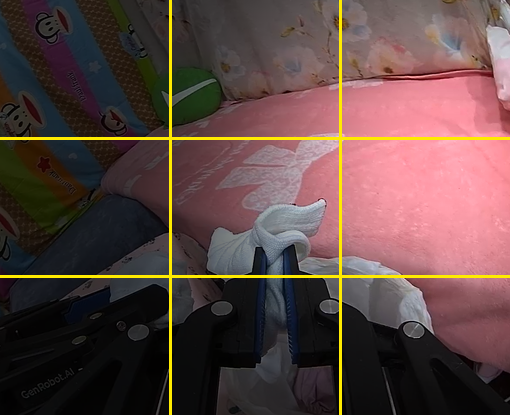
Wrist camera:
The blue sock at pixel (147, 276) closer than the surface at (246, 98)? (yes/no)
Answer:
yes
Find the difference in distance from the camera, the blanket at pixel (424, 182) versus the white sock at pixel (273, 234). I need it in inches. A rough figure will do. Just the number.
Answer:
9
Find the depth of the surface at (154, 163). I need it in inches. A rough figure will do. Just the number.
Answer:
37
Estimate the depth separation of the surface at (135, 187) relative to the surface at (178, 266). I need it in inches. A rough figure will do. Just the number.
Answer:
27
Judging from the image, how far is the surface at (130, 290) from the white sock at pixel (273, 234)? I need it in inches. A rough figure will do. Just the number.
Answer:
4
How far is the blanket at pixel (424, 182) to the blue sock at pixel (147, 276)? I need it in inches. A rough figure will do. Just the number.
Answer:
15
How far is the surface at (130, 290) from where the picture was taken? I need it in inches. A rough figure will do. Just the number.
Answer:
6
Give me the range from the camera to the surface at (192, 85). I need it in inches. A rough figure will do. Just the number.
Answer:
46
